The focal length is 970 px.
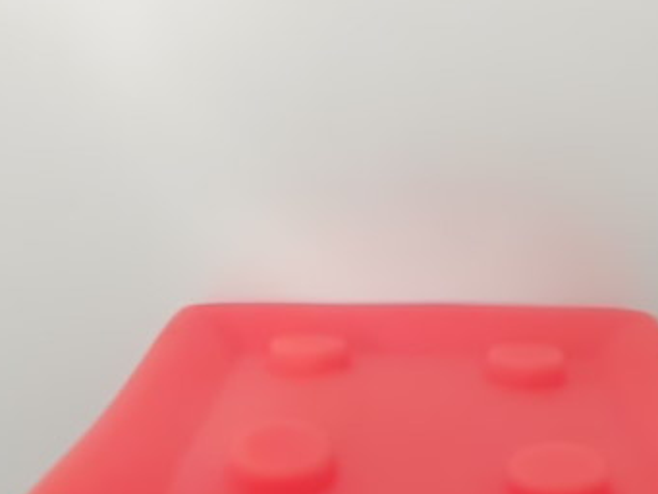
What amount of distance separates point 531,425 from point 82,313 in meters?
0.053

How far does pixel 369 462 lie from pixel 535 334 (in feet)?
0.106

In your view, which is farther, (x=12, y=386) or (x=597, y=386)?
(x=12, y=386)

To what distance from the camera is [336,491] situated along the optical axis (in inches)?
2.78

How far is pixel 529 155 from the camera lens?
10.1 cm

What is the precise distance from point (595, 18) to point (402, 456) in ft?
0.163

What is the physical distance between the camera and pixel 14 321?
10.9cm

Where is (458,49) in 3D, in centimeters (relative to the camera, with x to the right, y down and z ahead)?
(1.3, -2.0, 9.9)

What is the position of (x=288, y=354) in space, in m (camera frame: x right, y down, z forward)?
(-0.004, 0.010, 0.091)

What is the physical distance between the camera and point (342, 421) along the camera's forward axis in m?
0.081

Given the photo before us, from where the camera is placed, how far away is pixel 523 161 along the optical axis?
3.98 inches

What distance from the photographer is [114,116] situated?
10.4 cm

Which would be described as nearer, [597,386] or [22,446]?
[597,386]

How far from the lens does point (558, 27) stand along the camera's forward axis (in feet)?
0.322

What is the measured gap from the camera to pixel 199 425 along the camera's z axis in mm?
81

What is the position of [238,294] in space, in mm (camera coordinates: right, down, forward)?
(-10, 5, 107)

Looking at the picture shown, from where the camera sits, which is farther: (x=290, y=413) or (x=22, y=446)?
(x=22, y=446)

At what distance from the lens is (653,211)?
101 millimetres

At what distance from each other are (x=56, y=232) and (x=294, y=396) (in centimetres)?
3.6

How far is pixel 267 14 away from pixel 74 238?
0.102 ft
